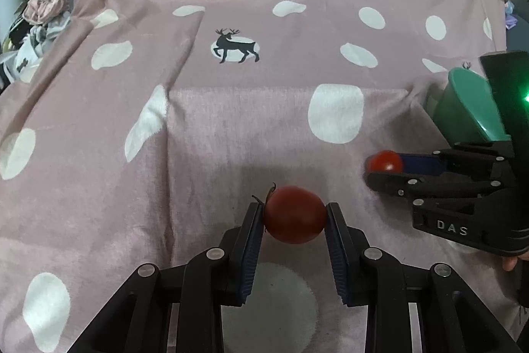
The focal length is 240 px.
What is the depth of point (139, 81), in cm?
22.2
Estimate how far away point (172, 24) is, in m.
0.31
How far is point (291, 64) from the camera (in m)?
0.30
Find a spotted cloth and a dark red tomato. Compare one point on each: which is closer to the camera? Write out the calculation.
Spotted cloth: at (134, 146), depth ~ 15.7 cm
Dark red tomato: at (295, 214), depth ~ 10.5 cm
Depths: 10.5 < 15.7
Closer to the camera: dark red tomato
